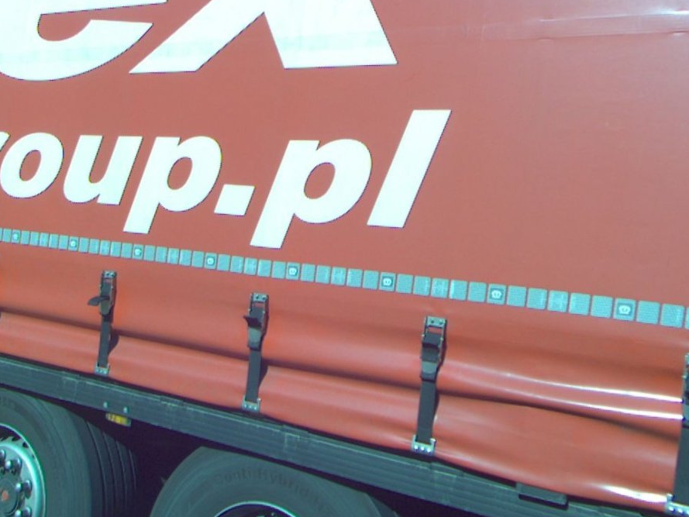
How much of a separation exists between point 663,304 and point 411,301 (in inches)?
30.2

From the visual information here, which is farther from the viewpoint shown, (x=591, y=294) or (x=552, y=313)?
(x=591, y=294)

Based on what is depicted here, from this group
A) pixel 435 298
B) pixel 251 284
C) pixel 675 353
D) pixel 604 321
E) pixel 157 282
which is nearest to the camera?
pixel 604 321

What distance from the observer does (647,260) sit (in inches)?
93.1

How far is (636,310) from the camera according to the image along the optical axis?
237 cm

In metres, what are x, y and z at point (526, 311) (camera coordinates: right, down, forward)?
(0.48, 0.14, 2.07)

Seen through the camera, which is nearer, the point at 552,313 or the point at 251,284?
the point at 552,313

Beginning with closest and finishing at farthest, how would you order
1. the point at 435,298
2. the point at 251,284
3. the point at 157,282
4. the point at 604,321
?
the point at 604,321, the point at 435,298, the point at 251,284, the point at 157,282

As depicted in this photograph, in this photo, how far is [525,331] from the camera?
2.48 meters

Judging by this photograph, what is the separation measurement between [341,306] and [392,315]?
0.62 ft

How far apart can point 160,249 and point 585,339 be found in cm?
139

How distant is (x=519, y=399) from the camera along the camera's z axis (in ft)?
8.71

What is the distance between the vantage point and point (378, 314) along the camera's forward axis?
271cm

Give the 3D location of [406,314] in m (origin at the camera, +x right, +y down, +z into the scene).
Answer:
(0.21, 0.19, 2.67)

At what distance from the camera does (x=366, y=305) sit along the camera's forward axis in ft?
8.71

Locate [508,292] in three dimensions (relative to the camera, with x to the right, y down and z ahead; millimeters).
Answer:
(436, 90, 2090)

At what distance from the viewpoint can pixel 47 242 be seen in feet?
9.08

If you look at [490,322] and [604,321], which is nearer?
[604,321]

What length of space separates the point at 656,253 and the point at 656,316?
0.60 ft

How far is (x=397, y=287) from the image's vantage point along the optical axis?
2.18 metres

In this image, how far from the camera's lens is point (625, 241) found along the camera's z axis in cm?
237

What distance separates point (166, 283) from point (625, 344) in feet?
5.69

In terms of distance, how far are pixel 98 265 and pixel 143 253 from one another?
0.19m
